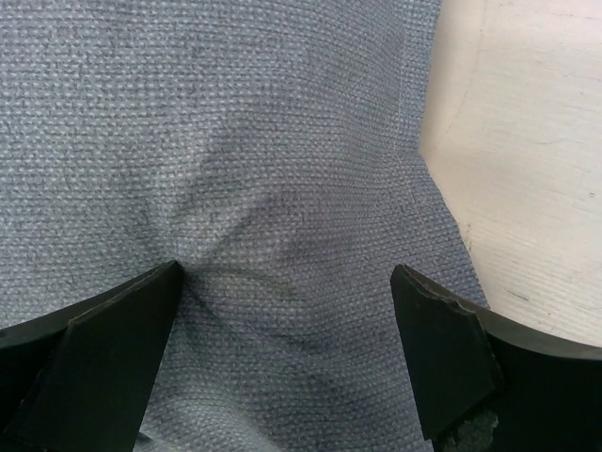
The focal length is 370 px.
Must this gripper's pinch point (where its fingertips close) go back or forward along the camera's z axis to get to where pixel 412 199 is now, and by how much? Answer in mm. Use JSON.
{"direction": "forward", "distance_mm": 44}

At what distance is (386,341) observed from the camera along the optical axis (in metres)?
0.16

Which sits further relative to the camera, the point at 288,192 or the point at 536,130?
the point at 536,130

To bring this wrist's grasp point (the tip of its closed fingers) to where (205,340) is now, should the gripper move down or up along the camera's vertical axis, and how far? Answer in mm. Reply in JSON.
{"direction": "down", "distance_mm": 28}

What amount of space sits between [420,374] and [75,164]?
139mm

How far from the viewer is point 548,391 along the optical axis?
0.06 meters

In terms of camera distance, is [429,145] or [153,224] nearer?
[153,224]

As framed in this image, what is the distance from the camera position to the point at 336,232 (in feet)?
0.54

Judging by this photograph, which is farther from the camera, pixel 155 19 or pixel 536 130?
pixel 536 130

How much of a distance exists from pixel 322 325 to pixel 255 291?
3.1 cm

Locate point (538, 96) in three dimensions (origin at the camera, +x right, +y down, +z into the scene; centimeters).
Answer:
(13.0, -7.3, 20.3)

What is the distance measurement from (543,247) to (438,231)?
57mm

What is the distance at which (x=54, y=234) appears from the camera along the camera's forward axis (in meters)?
0.14

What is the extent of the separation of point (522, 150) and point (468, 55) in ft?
0.22

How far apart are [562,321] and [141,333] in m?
0.20

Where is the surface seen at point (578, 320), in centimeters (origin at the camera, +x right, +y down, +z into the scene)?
(13.8, 4.6, 18.4)

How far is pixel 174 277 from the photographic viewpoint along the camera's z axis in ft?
0.46

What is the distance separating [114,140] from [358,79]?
10.9cm

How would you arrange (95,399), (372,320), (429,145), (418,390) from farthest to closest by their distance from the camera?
1. (429,145)
2. (372,320)
3. (418,390)
4. (95,399)

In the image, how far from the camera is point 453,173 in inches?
8.48

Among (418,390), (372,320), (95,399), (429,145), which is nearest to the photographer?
(95,399)

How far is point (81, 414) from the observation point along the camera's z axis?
8.3 centimetres

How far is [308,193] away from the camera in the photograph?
152 mm

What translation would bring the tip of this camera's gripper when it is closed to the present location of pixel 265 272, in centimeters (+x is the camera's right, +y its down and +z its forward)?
(-0.9, 0.1, -0.4)

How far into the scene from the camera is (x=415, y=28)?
0.20 meters

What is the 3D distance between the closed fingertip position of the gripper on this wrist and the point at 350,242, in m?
0.04

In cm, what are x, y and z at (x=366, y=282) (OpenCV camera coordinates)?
(2.8, 2.5, 16.8)
